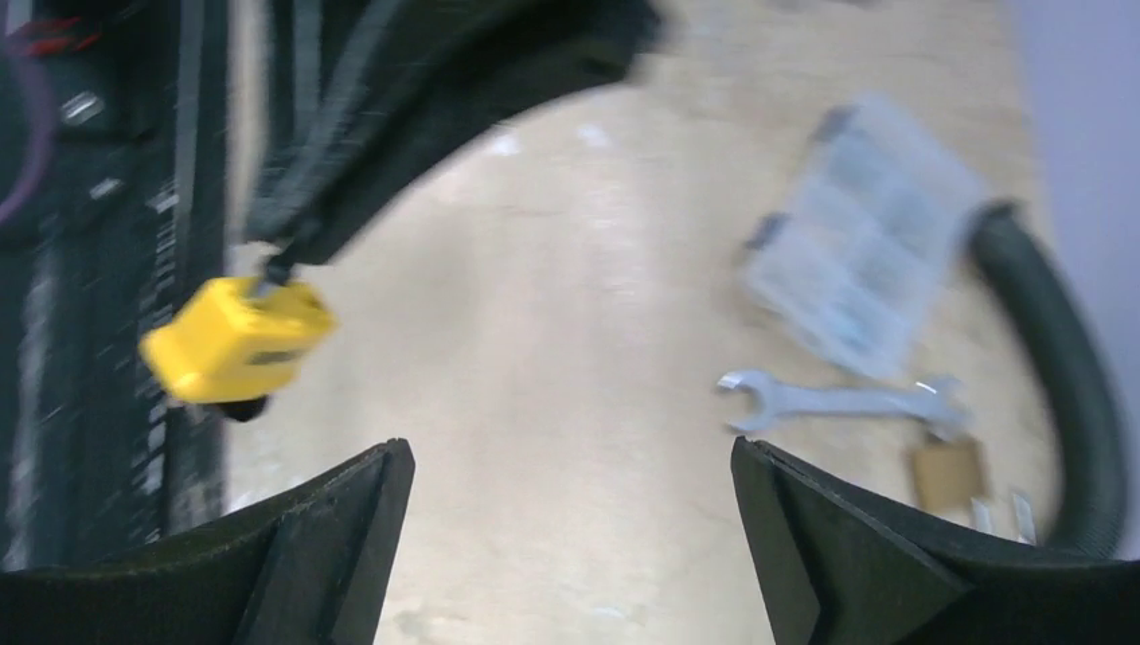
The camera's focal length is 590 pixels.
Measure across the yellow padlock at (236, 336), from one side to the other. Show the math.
True size: about 4.3 cm
Edges: (197, 291), (280, 387)
Size in the image = sqrt((280 - 197)^2 + (387 - 291)^2) = 127 px
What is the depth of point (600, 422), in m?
0.415
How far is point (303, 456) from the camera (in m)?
0.364
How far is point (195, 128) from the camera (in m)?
0.378
